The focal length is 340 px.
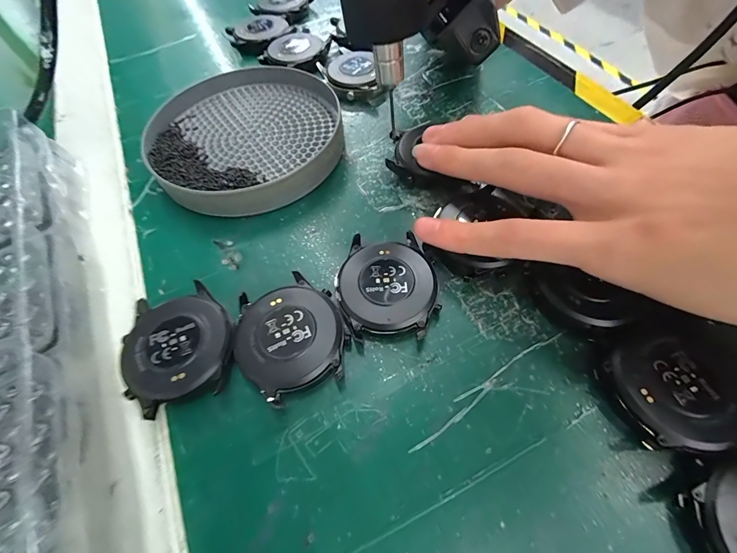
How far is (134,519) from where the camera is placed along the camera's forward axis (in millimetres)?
114

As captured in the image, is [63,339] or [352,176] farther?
[352,176]

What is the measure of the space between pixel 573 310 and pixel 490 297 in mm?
32

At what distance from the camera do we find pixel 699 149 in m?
0.112

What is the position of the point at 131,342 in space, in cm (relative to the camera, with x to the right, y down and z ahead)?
(-9.9, 2.7, 14.0)

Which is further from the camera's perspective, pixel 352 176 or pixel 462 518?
pixel 352 176

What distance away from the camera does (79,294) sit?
14.9cm

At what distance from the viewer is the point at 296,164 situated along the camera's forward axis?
0.191 m

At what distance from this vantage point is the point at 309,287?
149 mm

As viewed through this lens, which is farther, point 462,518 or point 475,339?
point 475,339

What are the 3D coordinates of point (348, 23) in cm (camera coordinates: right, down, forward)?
(-0.8, -10.3, 13.7)

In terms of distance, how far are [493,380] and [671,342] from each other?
0.065 metres

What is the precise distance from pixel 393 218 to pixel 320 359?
0.278 feet

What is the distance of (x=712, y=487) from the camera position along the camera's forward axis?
0.341 feet

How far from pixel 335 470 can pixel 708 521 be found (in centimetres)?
11.6

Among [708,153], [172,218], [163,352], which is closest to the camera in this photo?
[708,153]

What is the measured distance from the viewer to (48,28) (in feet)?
0.552

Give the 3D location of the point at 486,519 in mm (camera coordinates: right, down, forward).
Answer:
(39, 80, 110)

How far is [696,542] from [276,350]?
14.9 centimetres

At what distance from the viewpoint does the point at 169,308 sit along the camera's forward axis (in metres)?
0.147

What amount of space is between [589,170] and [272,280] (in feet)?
0.465

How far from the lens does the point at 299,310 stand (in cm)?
14.2

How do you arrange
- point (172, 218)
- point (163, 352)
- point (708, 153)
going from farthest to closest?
1. point (172, 218)
2. point (163, 352)
3. point (708, 153)
